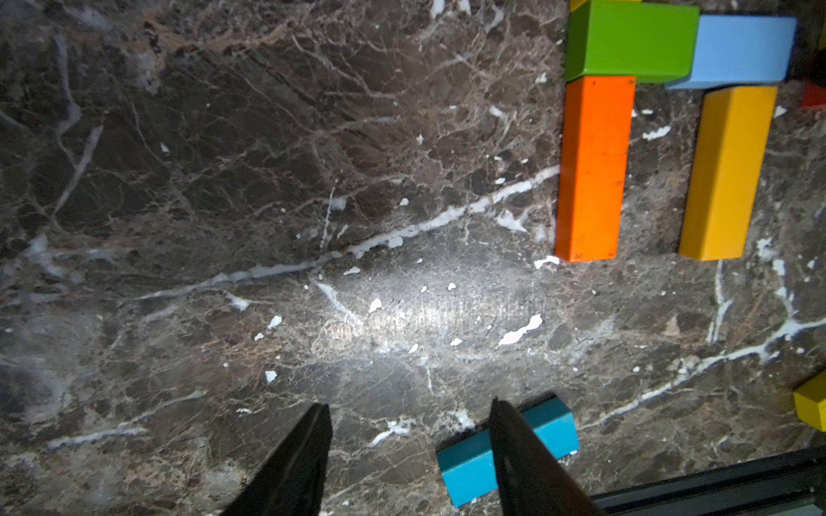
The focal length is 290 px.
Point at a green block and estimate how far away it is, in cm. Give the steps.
Pixel: (626, 38)
Opposite edges: (567, 40), (694, 43)
Size in pixels = sqrt((694 - 567)^2 + (43 - 40)^2) = 127 px
Real size ≈ 6.3 cm
Distance = focal length * real size / size in pixels = 290 * 6.3 / 127 = 14.4 cm
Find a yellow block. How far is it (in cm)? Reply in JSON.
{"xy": [738, 110], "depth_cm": 15.6}
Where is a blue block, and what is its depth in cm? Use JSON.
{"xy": [466, 461], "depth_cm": 17.9}
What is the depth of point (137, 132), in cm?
13.1
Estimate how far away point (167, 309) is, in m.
0.147
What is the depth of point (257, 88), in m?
0.134
